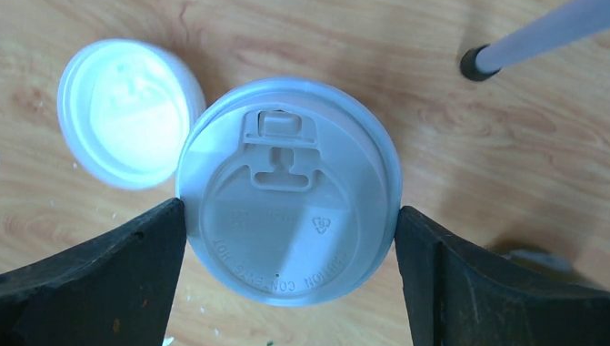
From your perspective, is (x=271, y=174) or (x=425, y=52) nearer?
(x=271, y=174)

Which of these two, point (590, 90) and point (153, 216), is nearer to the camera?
point (153, 216)

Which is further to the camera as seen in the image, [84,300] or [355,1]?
[355,1]

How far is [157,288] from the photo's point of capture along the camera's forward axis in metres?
0.12

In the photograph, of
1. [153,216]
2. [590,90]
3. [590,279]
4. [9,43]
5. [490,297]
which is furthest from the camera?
[9,43]

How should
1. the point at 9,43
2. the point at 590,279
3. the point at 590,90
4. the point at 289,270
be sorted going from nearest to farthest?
the point at 289,270 → the point at 590,90 → the point at 590,279 → the point at 9,43

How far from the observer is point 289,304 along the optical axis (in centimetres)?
15.0

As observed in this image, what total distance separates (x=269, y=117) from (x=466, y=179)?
17.4 cm

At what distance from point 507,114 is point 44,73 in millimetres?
321

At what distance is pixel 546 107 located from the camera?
0.23m

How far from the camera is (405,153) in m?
0.26

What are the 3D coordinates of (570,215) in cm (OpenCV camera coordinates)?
(17.0, 2.7, 24.8)

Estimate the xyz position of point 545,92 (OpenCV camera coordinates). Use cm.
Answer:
(14.6, -4.9, 23.3)

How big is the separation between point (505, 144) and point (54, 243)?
0.35 meters

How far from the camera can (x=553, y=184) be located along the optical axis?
0.24 meters

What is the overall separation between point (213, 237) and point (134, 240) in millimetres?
42

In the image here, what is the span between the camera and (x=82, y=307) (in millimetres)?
80

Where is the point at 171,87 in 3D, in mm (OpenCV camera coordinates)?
(-80, -51, 234)

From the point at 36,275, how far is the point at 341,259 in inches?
3.61

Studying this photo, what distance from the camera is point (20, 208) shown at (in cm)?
31.3

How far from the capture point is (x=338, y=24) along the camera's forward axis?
0.793ft

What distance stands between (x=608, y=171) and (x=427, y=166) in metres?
0.11

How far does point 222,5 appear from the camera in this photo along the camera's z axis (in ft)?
0.82
